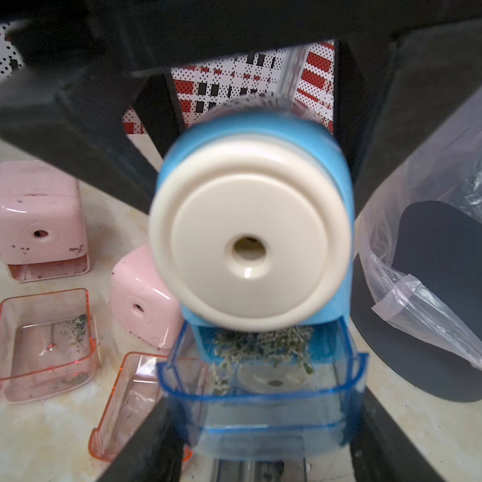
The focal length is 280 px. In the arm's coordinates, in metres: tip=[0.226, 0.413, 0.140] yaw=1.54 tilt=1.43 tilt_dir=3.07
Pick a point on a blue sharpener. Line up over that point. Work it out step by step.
Blue sharpener: at (252, 232)
Where the gripper would land: (265, 410)
Error right in the picture: about -0.020 m
Error up in the picture: about 0.004 m
Picture right, in the arm's axes = (cos(yaw), sin(yaw)) = (cos(1.54), sin(1.54)) = (0.031, 1.000)
Picture up, in the arm's axes = (-sin(yaw), cos(yaw)) = (-1.000, 0.031)
Move = error right * picture right + error up * picture up = -0.020 * (0.031, 1.000) + 0.004 * (-1.000, 0.031) = (-0.005, -0.020) m
New position = tip + move = (0.226, 0.413) + (-0.005, -0.020) = (0.221, 0.393) m
Distance to move = sqrt((-0.005)^2 + (-0.020)^2) = 0.021 m
Lined up before moving (within 0.02 m)? 0.021 >= 0.02, so no
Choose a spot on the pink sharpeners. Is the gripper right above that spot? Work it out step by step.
Pink sharpeners: at (38, 219)
Where the gripper would land: (265, 410)
Error right in the picture: about -0.155 m
Error up in the picture: about 0.125 m
Picture right, in the arm's axes = (cos(yaw), sin(yaw)) = (cos(1.54), sin(1.54)) = (0.031, 1.000)
Picture up, in the arm's axes = (-sin(yaw), cos(yaw)) = (-1.000, 0.031)
Move = error right * picture right + error up * picture up = -0.155 * (0.031, 1.000) + 0.125 * (-1.000, 0.031) = (-0.130, -0.151) m
New position = tip + move = (0.226, 0.413) + (-0.130, -0.151) = (0.096, 0.262) m
Distance to move = sqrt((-0.130)^2 + (-0.151)^2) = 0.199 m
Lined up (within 0.02 m)? 0.199 >= 0.02, so no
